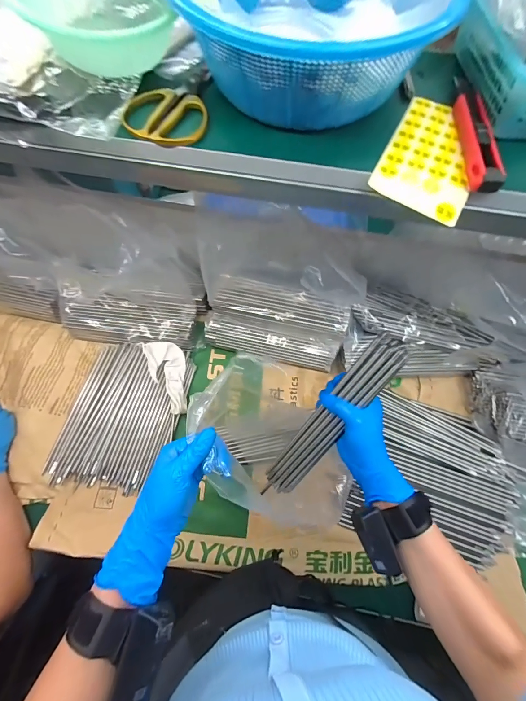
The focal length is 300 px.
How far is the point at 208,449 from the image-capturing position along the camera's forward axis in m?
0.316

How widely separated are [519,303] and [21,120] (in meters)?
0.673

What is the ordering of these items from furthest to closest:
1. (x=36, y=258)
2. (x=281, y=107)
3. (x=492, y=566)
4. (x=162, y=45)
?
(x=36, y=258) > (x=492, y=566) > (x=162, y=45) > (x=281, y=107)

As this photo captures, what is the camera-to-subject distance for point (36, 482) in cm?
58.8

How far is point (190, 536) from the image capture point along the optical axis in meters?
0.554

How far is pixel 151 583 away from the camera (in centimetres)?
28.9

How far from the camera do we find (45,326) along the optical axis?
0.718 metres

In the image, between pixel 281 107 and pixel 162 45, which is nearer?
pixel 281 107

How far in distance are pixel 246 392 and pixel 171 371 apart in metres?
0.167

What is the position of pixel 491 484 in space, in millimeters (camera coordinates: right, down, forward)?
(424, 248, 562)

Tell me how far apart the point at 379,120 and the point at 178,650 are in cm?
72.7

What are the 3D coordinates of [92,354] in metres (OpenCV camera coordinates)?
(-0.394, 0.009, 0.701)

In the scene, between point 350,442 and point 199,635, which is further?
point 199,635

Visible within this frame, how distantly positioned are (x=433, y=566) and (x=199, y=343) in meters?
0.566

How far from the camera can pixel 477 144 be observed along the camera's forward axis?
30.2 centimetres

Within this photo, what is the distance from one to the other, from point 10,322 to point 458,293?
0.962 metres

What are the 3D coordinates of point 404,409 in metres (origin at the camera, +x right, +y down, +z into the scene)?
(0.292, 0.123, 0.626)

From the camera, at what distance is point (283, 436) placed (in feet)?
1.651

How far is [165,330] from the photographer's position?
65.9 cm

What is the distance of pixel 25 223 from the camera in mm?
571

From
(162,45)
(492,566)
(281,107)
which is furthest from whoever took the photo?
(492,566)

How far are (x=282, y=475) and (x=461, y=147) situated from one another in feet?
1.521

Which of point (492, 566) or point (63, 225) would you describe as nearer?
point (492, 566)
